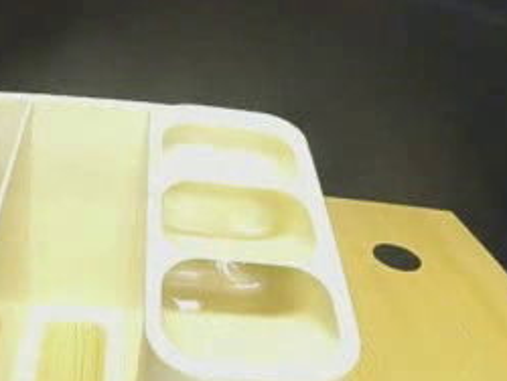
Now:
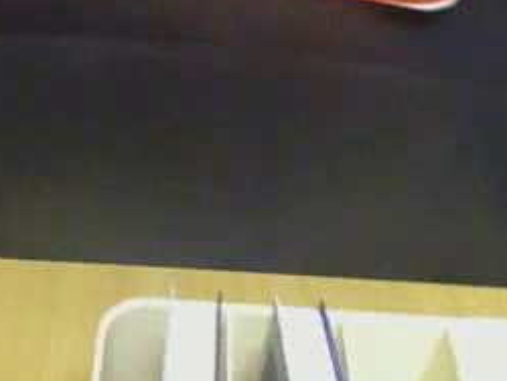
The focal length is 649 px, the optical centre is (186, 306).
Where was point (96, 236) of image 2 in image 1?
out of view
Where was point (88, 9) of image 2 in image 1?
out of view
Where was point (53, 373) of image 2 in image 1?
out of view
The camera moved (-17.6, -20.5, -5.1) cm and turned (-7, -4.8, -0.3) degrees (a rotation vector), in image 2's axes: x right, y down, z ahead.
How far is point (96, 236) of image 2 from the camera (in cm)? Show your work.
Match in image 1: out of view, so can't triangulate
Estimated depth ≈ 68.3 cm
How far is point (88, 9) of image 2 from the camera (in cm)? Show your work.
Match in image 1: out of view, so can't triangulate
Estimated depth ≈ 45.7 cm
